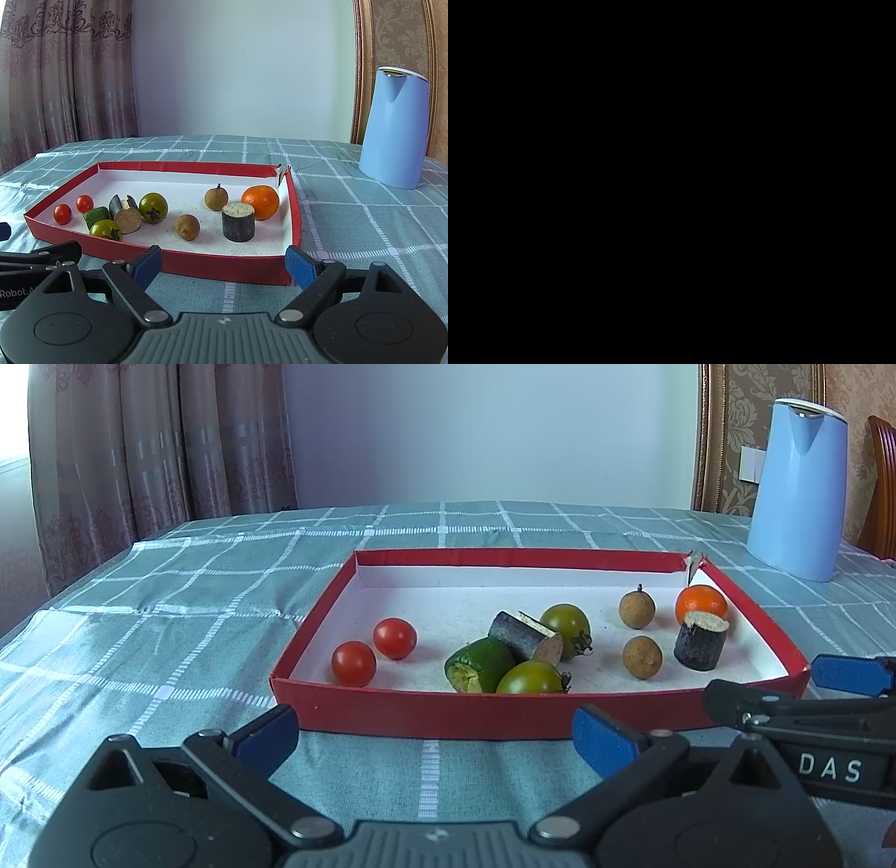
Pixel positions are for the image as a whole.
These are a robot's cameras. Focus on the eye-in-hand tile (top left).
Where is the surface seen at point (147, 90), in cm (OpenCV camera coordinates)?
(-44.9, -54.8, 124.4)

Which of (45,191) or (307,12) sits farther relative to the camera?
(307,12)

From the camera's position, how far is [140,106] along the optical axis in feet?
4.277

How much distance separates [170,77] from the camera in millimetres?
1165

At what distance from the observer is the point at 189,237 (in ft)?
0.741

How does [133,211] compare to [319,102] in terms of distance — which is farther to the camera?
[319,102]

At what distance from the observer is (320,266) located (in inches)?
3.54

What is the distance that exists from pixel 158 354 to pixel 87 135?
3.942 feet

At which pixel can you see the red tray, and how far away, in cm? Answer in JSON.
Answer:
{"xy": [227, 270], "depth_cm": 17.1}

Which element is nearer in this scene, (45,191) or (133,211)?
(133,211)

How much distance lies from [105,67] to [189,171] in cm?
112.7

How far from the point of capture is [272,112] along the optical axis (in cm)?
105.5

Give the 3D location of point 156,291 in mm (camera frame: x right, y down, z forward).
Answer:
(-56, 90, 169)

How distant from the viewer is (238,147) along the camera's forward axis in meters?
0.554

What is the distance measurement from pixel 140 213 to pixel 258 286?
14.6 centimetres

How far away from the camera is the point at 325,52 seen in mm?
845

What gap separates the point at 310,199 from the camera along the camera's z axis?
31.2 cm

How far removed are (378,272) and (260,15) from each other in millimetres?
1170
